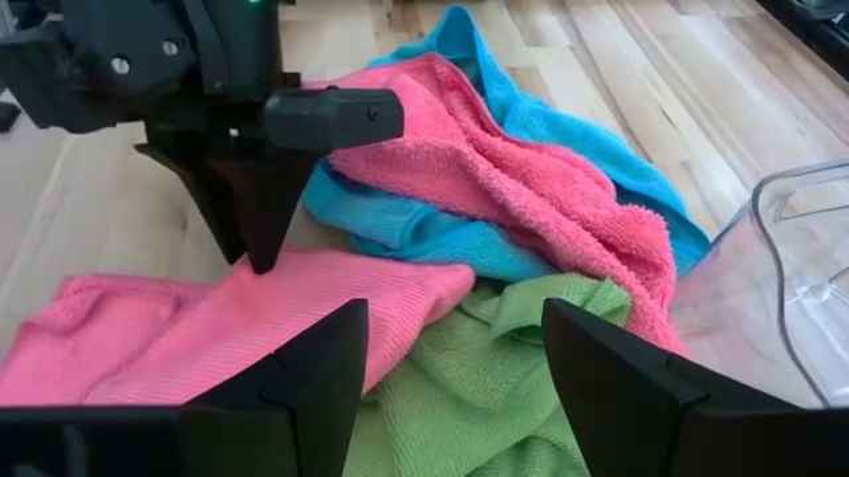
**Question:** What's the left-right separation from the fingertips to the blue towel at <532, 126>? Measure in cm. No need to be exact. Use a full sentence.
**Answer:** Measured left/right from the fingertips, the blue towel at <532, 126> sits 7 centimetres to the right.

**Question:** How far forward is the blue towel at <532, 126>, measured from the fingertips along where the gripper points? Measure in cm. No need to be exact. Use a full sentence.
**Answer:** The approach depth from the fingertips to the blue towel at <532, 126> is about 21 centimetres.

